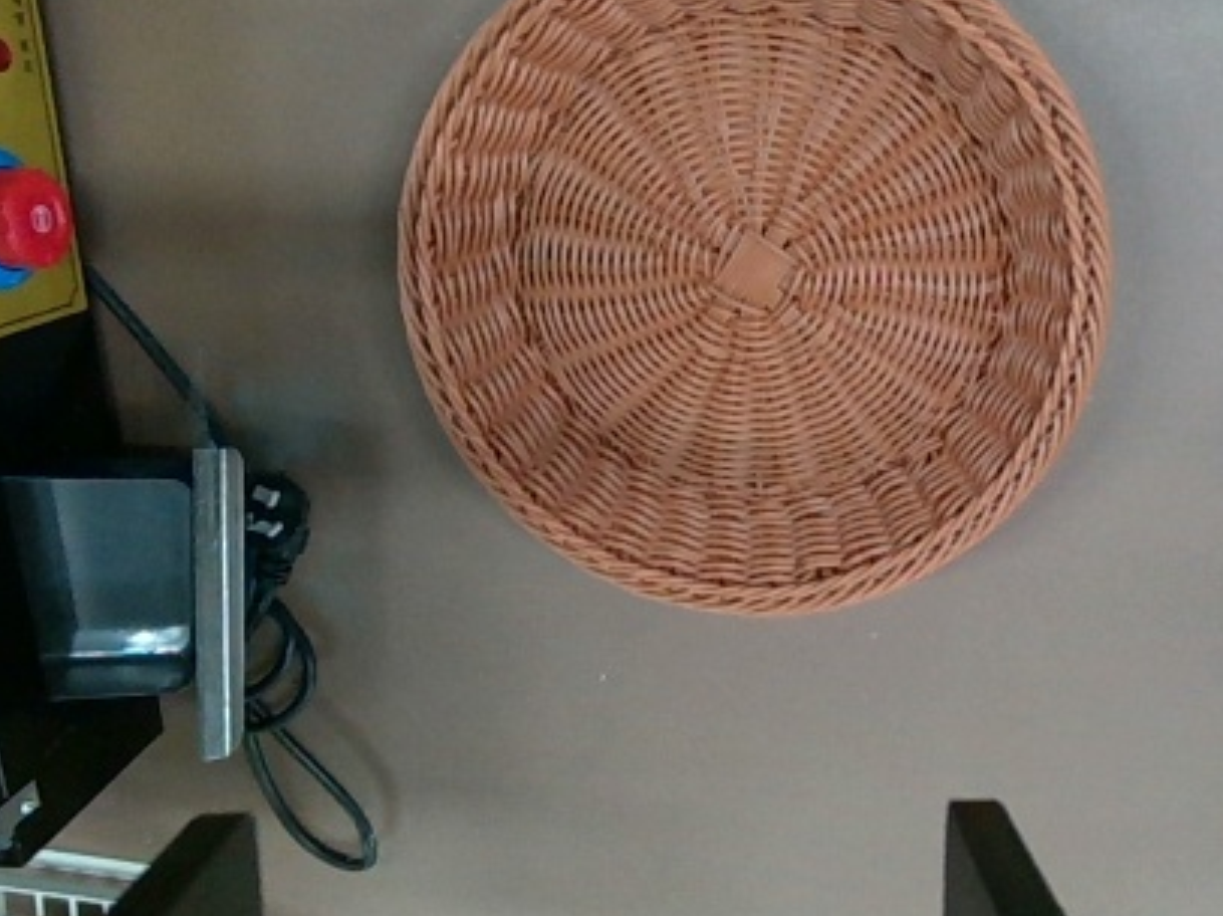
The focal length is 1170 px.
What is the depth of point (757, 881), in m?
0.63
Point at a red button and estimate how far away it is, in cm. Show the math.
Pixel: (22, 215)
Edge pixels: (22, 170), (22, 269)
Size in the image = 269 - 170 = 99 px
Real size ≈ 4.1 cm
Distance from the camera = focal length × real size / size in the image = 1170 × 4.1 / 99 = 48.5 cm
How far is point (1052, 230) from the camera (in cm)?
47.1
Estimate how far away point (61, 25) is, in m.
0.52
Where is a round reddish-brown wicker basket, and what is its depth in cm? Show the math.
Pixel: (757, 224)
Edge pixels: (402, 260), (1110, 260)
Size in the image = 1110 - 402 = 708 px
Real size ≈ 28.9 cm
Distance from the camera = focal length × real size / size in the image = 1170 × 28.9 / 708 = 47.8 cm
